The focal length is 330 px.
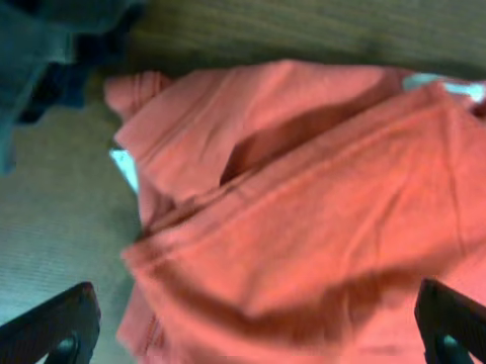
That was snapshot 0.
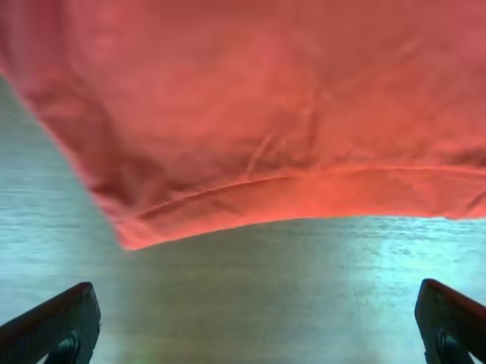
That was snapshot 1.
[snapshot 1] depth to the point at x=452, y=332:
7.6 centimeters
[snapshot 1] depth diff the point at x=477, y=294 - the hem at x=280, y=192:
3.9 centimeters
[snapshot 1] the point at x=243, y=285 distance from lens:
22.2 centimeters
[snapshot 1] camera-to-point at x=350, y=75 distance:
16.6 centimeters
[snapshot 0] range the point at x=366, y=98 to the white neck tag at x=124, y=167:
13.6 centimeters
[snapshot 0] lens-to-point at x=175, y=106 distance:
15.2 centimeters
